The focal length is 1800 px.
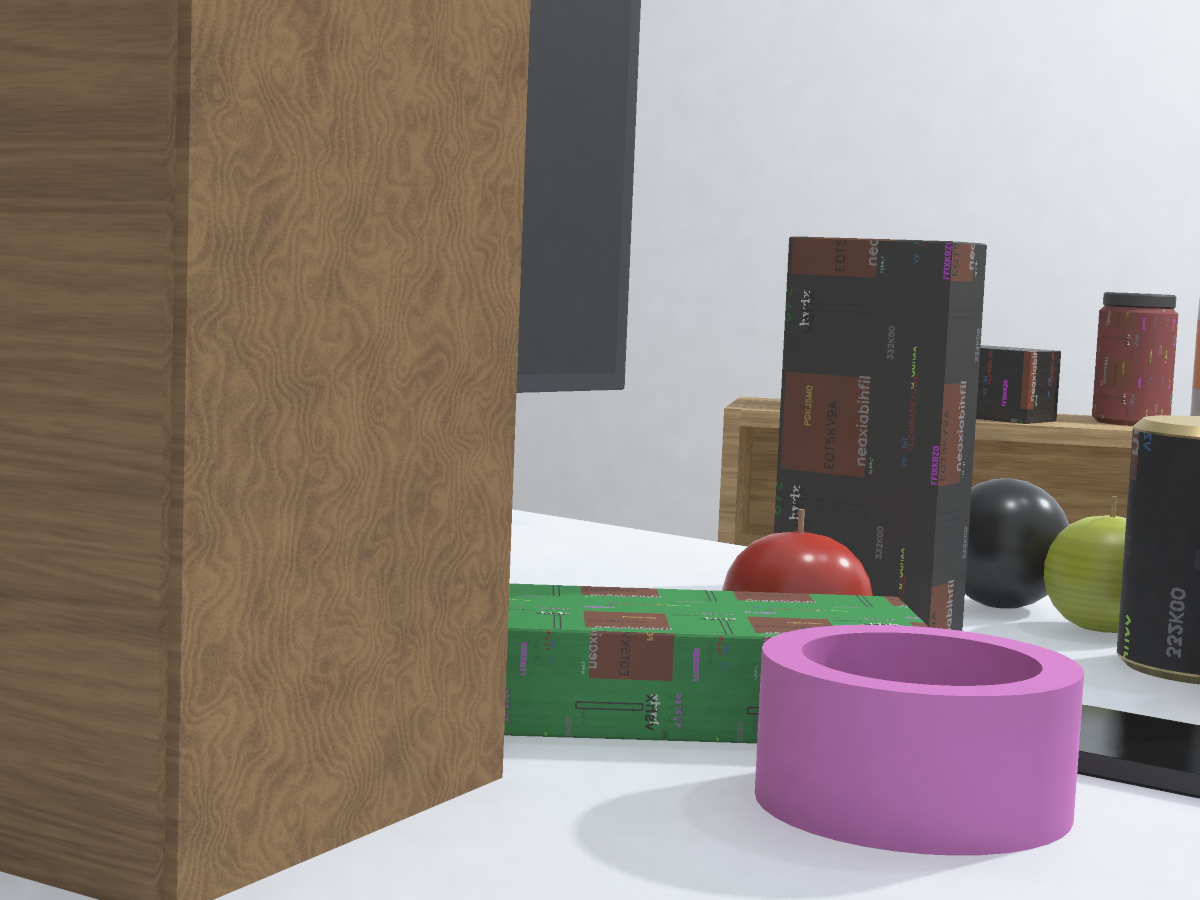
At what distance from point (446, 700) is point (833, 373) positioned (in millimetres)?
329

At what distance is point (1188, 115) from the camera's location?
314.0cm

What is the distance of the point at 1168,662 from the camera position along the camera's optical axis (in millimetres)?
772

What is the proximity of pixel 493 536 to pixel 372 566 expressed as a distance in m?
0.064

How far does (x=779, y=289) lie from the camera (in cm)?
329.0

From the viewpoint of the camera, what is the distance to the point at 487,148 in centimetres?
55.1

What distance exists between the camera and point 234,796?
475mm

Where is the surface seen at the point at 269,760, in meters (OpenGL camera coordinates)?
(-0.089, -0.084, -0.486)

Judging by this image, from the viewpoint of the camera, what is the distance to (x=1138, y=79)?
3.149 metres

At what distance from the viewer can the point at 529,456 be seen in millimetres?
3401

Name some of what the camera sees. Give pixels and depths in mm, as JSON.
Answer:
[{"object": "box", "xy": [884, 409], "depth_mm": 812}, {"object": "ball", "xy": [1010, 542], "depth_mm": 892}]

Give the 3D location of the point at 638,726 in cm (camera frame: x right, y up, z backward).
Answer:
(1.4, -9.9, -64.3)

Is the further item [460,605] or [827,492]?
[827,492]

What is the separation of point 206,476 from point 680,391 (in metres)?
2.898

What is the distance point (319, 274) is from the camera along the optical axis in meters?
0.486

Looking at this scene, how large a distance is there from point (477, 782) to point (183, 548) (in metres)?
0.166

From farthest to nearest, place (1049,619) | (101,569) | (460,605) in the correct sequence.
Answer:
(1049,619), (460,605), (101,569)

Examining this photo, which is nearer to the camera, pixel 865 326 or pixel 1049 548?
pixel 865 326
